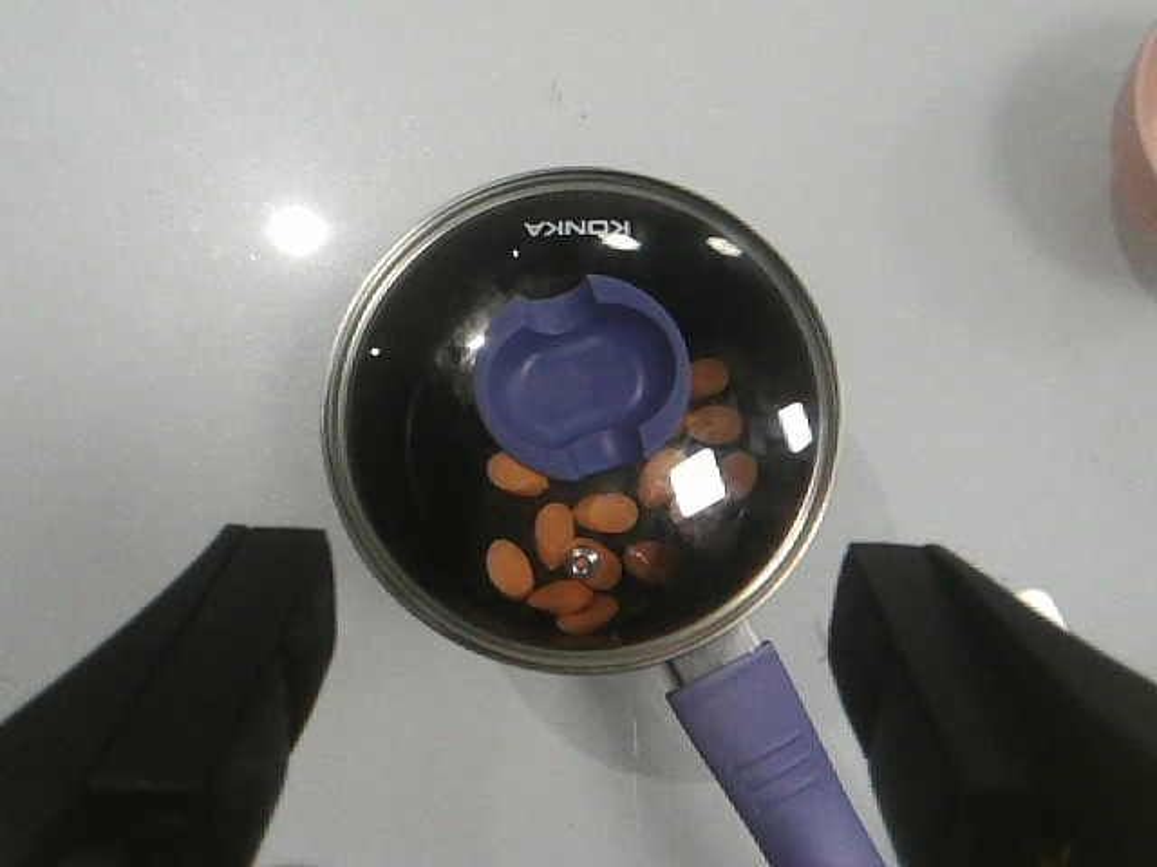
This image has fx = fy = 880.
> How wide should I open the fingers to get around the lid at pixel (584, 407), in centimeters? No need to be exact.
17 cm.
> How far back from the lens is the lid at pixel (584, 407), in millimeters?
250 mm.
